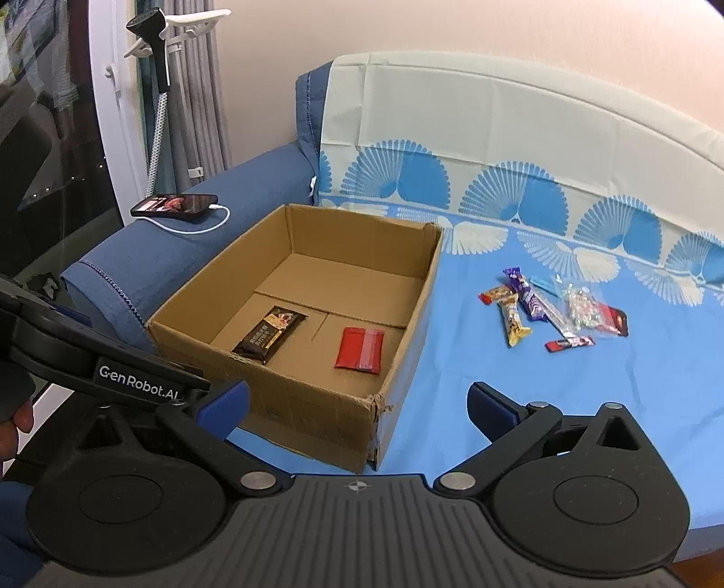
**Question:** In this image, is the red packet located at (360,350) narrower than 33 mm? Answer yes or no.
**Answer:** No

**Question:** Out of the box and the red packet located at (360,350), which one is the farther away?
**Answer:** The box

**Question:** What distance separates the purple snack pack from the camera?
**Answer:** Approx. 523 mm

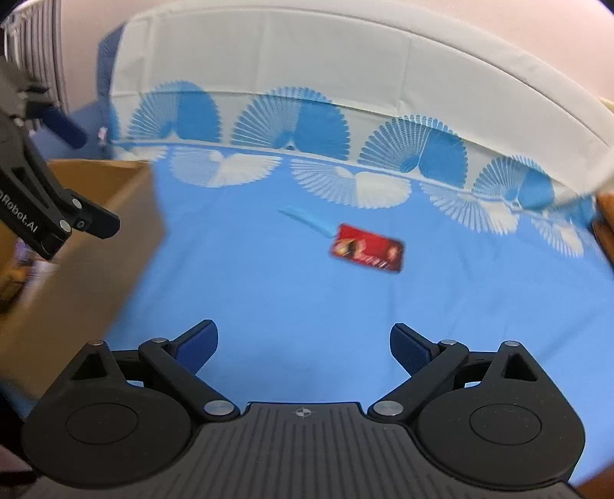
**Question:** What distance separates the red packet from the camera?
**Answer:** Approx. 451 mm

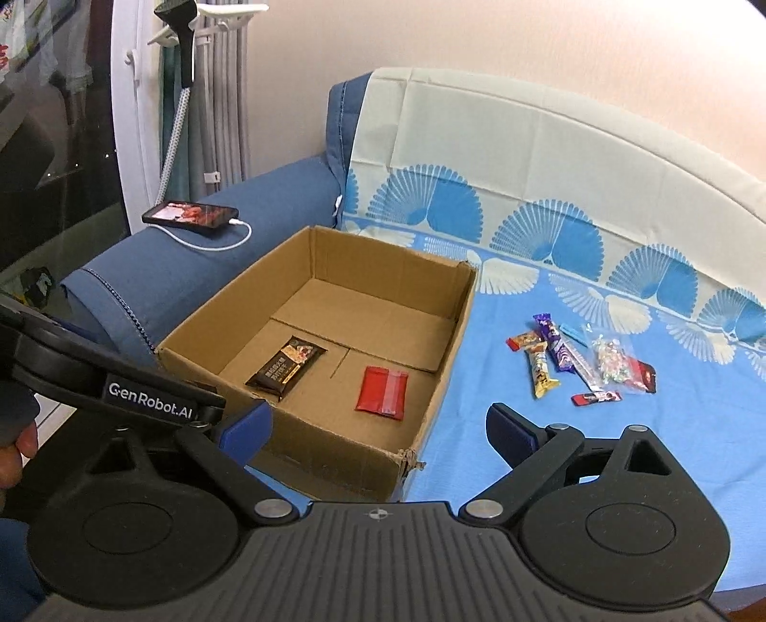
**Question:** What distance separates the red packet located at (381,396) from the camera?
**Answer:** Approx. 429 mm

